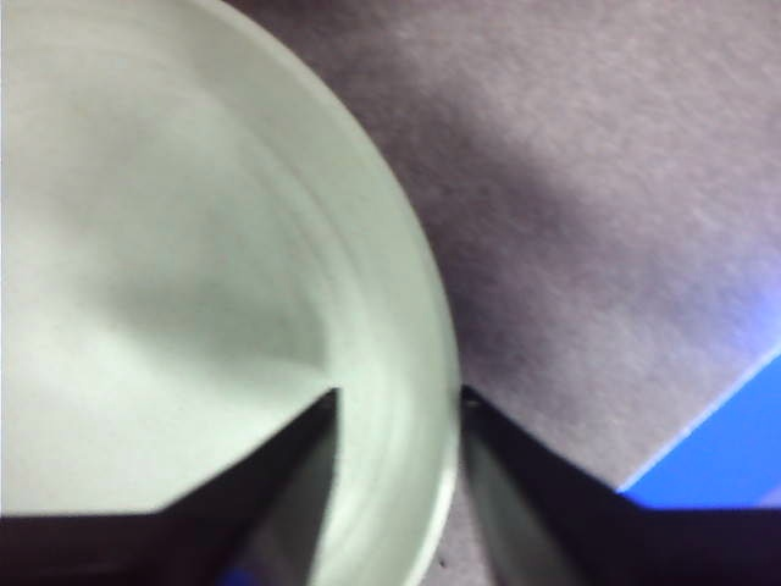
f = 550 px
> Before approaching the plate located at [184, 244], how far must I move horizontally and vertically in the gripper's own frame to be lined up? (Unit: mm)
57 mm to the left; 32 mm up.
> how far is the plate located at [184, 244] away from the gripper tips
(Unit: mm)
Roughly 71 mm.
